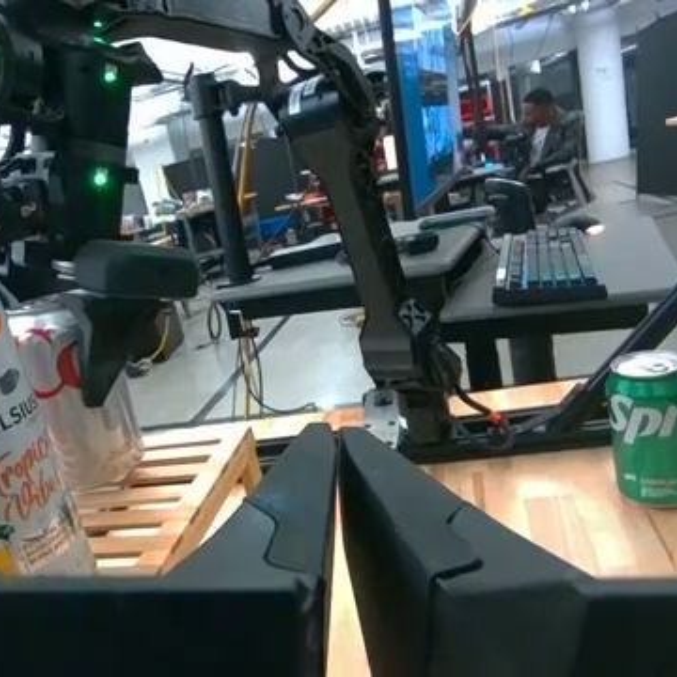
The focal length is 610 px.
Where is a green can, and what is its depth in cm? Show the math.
Location: (653, 384)
Edge pixels: (648, 353), (663, 506)
Apparent span = √((663 − 648)² + (506 − 353)²) = 154 px
Real span ≈ 12.8 cm
Depth = focal length × real span ÷ apparent span = 610 × 12.8 ÷ 154 = 50.7 cm
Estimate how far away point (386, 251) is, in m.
0.60
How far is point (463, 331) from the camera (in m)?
0.95
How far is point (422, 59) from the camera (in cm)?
105.8
